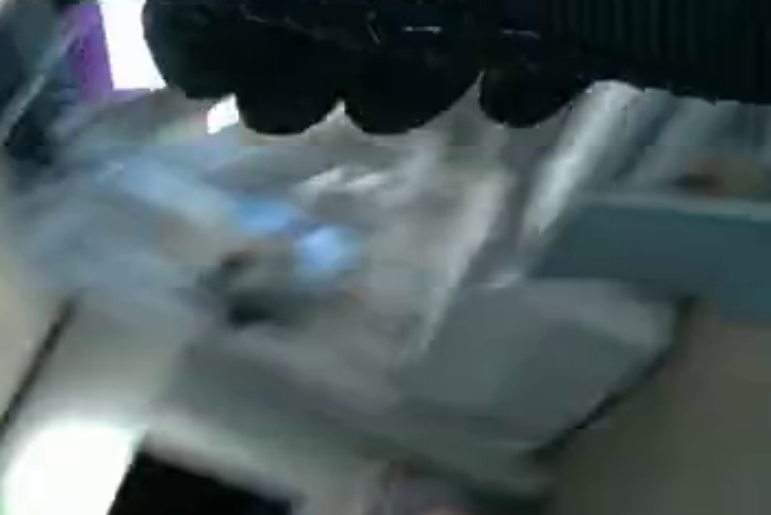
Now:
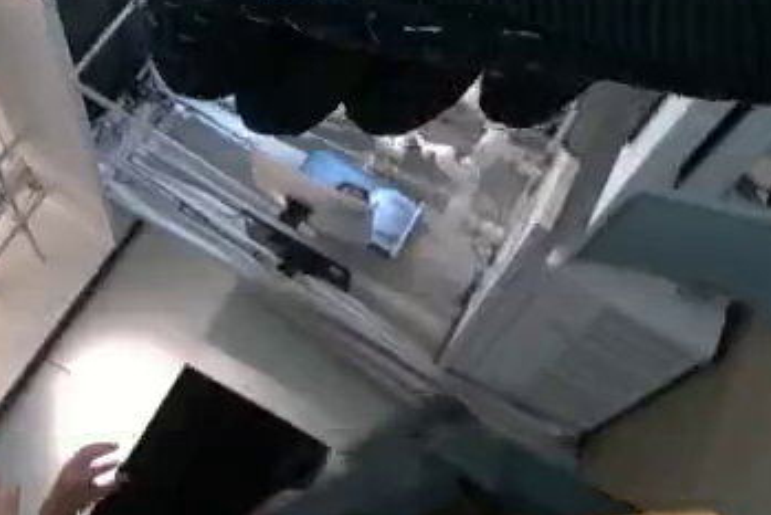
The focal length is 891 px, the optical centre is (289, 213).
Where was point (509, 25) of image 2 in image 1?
on the gripper
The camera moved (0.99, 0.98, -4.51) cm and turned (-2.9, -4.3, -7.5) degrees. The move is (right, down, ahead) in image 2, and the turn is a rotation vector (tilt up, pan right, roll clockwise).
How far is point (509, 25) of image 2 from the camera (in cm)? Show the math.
Match in image 1: it moves with the camera, so can't triangulate
Depth by eye ≈ 8.7 cm
